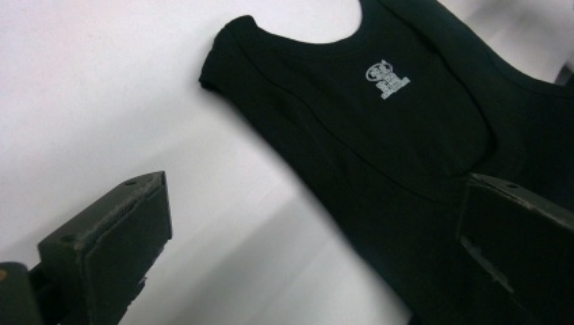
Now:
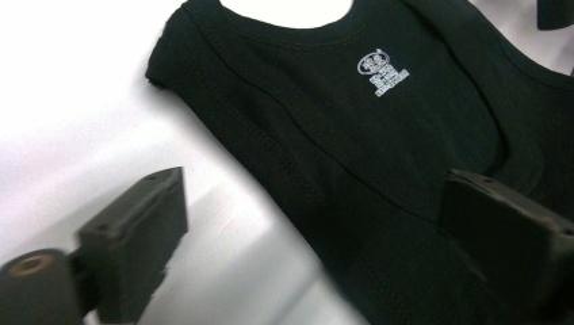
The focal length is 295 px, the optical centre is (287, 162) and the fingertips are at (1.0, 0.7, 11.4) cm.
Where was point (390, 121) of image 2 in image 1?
[394, 119]
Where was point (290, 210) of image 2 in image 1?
[314, 185]
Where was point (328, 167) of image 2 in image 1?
[344, 154]
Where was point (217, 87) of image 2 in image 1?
[255, 89]
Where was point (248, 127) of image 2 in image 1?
[280, 120]
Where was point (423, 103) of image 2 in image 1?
[422, 105]
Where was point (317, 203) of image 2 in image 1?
[336, 180]
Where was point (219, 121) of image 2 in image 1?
[257, 115]
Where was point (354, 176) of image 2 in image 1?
[365, 161]
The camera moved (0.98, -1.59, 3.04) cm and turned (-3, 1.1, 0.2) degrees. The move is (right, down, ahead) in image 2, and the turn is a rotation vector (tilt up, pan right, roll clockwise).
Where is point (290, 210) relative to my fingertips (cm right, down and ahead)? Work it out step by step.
Match in image 1: (314, 185)
Lens distortion: small
Without the rotation = (314, 185) rotated by (3, -1.1, -0.2) degrees = (308, 169)
Disparity in y = 169 − 210 = -41 px
Pixels from centre = 169 − 162 = 7 px
Depth = (focal length × move down − pixels from centre × move ahead) / disparity = (295 × (-1.59) − 7 × 3.04) / (-41) = (-469.05 − 21.28) / (-41) = -490.33 / (-41) = 12.0 cm
Right of the camera = (x − centre x) × depth / focal length = (290 − 287) × 12.0 / 295 = 0.1 cm
Down from the camera = (y − centre y) × depth / focal length = (210 − 162) × 12.0 / 295 = 2.0 cm
From the fingertips = (right, down, depth) − fingertips = (0.1, 2.0, 12.0) − (1.0, 0.7, 11.4) = (-0.9, 1.3, 0.6) cm
Between the fingers? maybe
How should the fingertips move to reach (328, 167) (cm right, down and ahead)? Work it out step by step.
Match in image 1: (344, 154)
Lens distortion: small
Without the rotation = (344, 154) rotated by (3, -1.1, -0.2) degrees = (338, 138)
Disparity in y = 138 − 167 = -29 px
Pixels from centre = 138 − 162 = -24 px
Depth = (focal length × move down − pixels from centre × move ahead) / disparity = (295 × (-1.59) − (-24) × 3.04) / (-29) = (-469.05 − (-72.96)) / (-29) = -396.09 / (-29) = 13.7 cm
Right of the camera = (x − centre x) × depth / focal length = (328 − 287) × 13.7 / 295 = 1.9 cm
Down from the camera = (y − centre y) × depth / focal length = (167 − 162) × 13.7 / 295 = 0.2 cm
From the fingertips = (right, down, depth) − fingertips = (1.9, 0.2, 13.7) − (1.0, 0.7, 11.4) = (0.9, -0.5, 2.3) cm
Between the fingers? no
